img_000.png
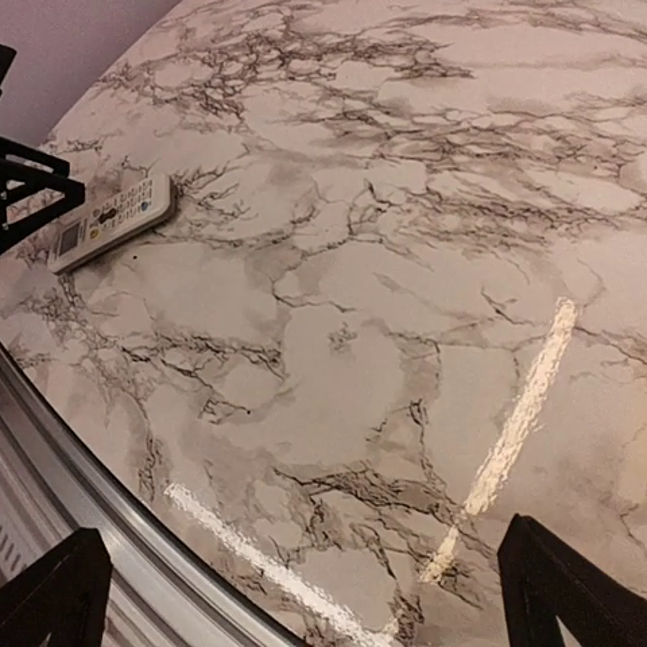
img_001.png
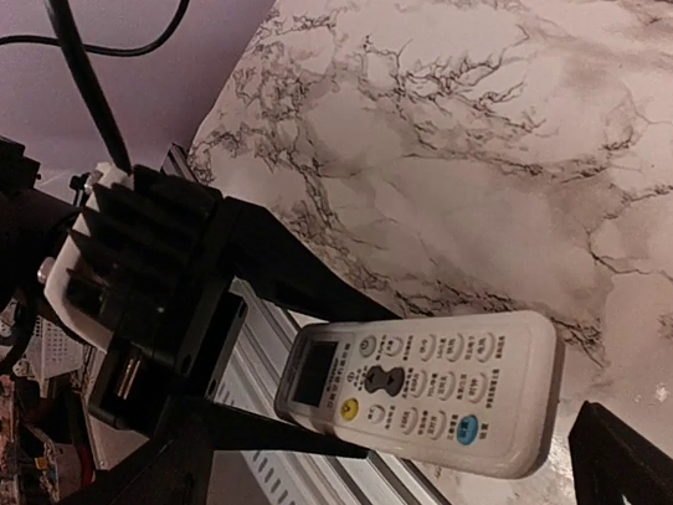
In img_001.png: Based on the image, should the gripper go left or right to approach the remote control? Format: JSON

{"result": "right"}

